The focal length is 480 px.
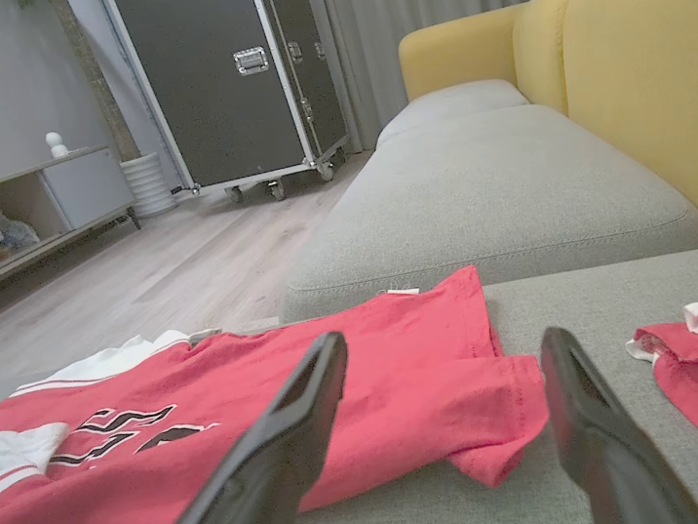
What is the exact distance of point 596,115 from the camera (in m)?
1.061

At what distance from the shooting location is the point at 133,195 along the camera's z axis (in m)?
3.122

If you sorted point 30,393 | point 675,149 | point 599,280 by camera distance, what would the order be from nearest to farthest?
point 599,280, point 30,393, point 675,149

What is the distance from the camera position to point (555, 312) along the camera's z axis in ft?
1.044

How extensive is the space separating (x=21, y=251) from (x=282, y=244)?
133.5 centimetres

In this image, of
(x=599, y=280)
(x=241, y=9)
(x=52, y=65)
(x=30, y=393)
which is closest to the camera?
(x=599, y=280)

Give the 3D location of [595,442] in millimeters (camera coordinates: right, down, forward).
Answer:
(40, 29, 70)

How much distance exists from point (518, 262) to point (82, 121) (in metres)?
3.497

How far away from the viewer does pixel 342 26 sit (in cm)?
346.9

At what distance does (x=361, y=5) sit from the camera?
11.130 feet

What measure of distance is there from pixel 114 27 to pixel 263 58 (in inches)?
69.29

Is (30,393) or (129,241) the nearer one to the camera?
(30,393)

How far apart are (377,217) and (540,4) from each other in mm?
1450

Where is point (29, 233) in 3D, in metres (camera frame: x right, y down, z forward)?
(-1.545, -0.128, 2.648)

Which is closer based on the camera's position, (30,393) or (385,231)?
(30,393)

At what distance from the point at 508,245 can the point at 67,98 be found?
3.487 meters

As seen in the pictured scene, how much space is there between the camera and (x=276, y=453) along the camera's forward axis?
7.8 centimetres

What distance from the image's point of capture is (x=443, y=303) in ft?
1.172

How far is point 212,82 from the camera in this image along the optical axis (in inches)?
104.04

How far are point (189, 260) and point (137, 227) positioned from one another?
1.146 m

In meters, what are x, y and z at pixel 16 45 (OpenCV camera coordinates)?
(-1.819, -1.188, 3.054)

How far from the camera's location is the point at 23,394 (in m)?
0.428

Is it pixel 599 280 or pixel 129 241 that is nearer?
pixel 599 280
